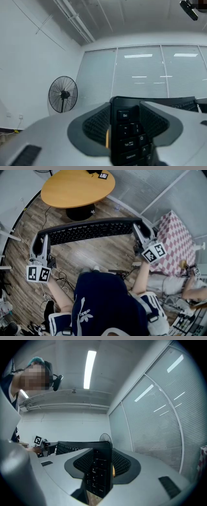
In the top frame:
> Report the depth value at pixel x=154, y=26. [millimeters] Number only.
1302
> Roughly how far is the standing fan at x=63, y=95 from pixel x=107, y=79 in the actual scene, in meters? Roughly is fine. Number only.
1.00
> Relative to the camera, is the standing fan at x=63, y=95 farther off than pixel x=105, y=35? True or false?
False.
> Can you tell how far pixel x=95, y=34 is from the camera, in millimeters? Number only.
2165
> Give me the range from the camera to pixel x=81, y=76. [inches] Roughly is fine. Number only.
77
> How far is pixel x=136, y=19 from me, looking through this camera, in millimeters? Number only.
1613
